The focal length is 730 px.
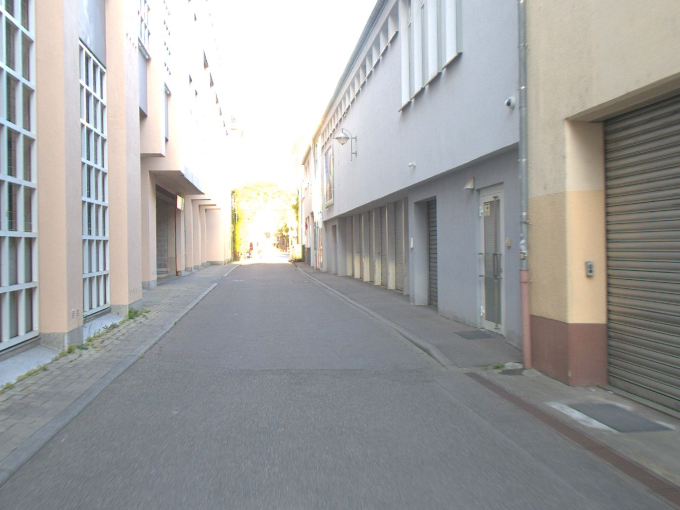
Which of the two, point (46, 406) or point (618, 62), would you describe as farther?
point (618, 62)

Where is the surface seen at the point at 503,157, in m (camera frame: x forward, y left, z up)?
(10.98, -2.45, 1.40)

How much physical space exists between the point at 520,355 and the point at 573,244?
7.43 ft

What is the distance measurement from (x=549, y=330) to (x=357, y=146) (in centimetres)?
1747

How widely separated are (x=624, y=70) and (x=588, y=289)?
7.84ft

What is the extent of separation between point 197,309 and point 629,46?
39.7ft

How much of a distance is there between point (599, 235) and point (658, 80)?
7.09 feet

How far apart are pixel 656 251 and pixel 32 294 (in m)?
7.36

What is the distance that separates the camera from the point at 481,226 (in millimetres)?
12348

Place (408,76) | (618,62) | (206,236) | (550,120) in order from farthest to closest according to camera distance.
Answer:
(206,236)
(408,76)
(550,120)
(618,62)

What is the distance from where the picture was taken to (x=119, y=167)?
1381 centimetres

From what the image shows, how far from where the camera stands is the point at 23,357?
848 centimetres

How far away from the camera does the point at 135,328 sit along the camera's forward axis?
1253cm

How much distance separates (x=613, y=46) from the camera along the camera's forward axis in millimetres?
7165

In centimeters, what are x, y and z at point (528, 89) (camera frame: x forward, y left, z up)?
(913, -234, 197)

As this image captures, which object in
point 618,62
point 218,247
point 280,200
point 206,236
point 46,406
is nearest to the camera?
point 46,406

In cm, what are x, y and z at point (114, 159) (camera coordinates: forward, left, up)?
(1379, 428, 173)

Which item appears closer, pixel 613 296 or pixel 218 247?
pixel 613 296

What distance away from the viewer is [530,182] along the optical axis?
363 inches

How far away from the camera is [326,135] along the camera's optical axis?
37766 mm

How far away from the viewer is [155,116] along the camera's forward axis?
18.9m

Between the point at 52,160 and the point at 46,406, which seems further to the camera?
the point at 52,160

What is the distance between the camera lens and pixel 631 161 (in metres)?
7.91
